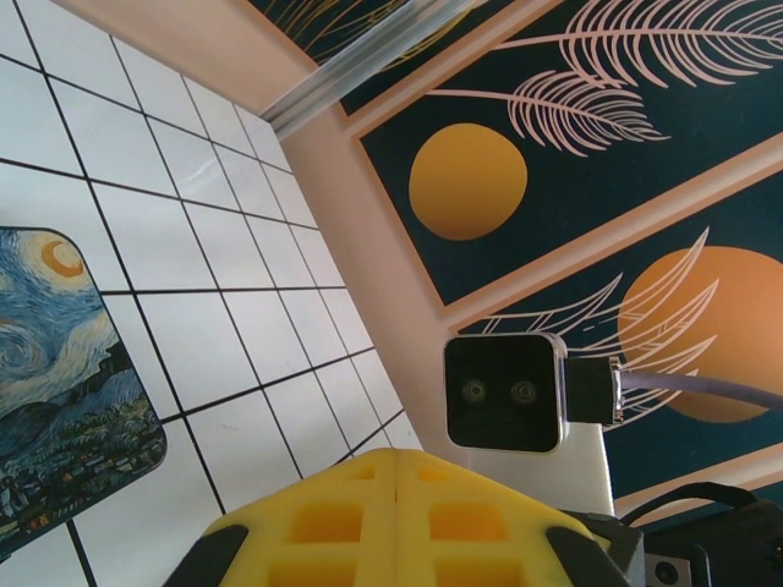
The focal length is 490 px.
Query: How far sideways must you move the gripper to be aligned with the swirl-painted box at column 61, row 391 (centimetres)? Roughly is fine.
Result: left by 14 cm
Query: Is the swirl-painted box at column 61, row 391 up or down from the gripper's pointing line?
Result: down
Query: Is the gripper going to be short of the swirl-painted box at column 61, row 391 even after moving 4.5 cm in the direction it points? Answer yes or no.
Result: yes
